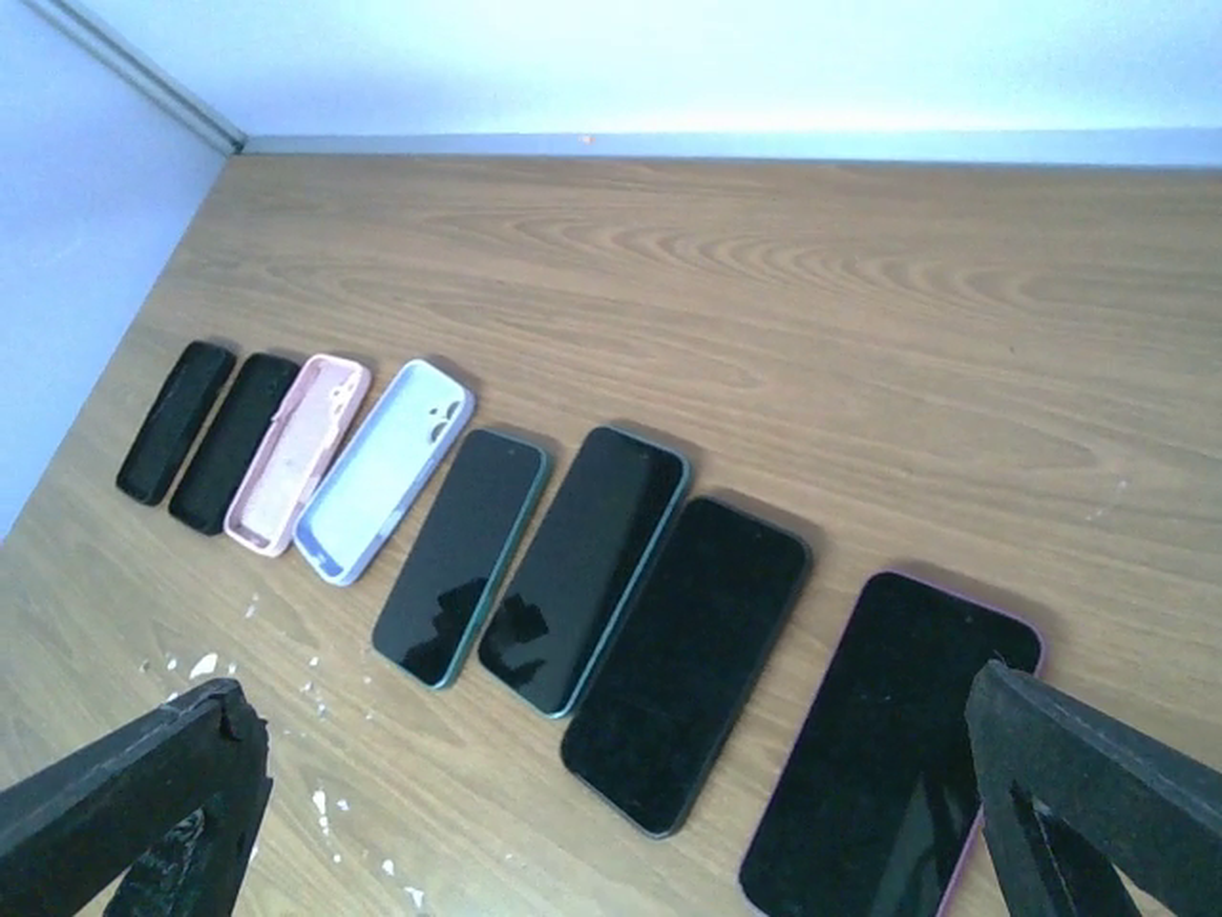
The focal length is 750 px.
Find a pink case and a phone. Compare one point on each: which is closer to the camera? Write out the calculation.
Pink case: pixel (319, 405), depth: about 56.3 cm
Phone: pixel (673, 682), depth: about 34.0 cm
Compare the depths: 34.0 < 56.3
Closer to the camera: phone
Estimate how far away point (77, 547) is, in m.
0.678
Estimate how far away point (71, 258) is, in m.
0.795
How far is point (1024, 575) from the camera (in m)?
0.292
